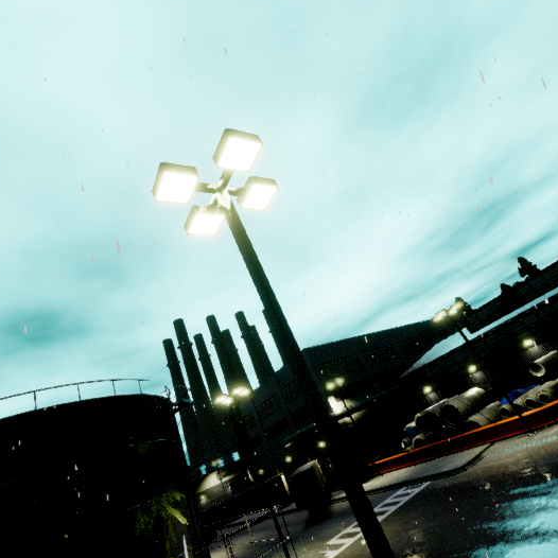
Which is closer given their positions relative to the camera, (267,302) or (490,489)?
(267,302)

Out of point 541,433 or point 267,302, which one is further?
point 541,433

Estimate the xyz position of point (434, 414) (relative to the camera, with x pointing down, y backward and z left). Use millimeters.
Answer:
(13174, -33540, -15110)

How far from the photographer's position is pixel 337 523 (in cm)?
2458

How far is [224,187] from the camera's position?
21.4 feet

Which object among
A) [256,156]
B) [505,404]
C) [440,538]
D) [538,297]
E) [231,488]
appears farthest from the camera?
[231,488]

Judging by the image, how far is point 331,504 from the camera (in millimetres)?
32463

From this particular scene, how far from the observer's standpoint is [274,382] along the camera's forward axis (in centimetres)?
4682

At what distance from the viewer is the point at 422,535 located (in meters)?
15.8

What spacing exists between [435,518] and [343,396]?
23.3 meters

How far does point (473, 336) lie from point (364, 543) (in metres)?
25.2

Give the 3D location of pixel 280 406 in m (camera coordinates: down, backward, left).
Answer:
(17.38, -46.32, -0.13)

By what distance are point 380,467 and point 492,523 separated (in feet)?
74.4

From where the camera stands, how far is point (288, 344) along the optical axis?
5037 millimetres

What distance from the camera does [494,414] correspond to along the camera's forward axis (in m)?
30.0

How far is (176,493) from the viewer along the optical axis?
2050 centimetres

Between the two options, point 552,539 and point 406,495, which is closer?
point 552,539

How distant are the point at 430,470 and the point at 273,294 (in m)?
28.0

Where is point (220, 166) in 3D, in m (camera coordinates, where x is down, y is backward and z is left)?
(-2.01, -5.99, 1.06)

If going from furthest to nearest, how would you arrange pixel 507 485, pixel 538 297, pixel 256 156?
1. pixel 538 297
2. pixel 507 485
3. pixel 256 156

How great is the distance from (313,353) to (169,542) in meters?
26.1

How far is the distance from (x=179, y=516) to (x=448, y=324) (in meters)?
56.3

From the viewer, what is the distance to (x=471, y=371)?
3568 cm
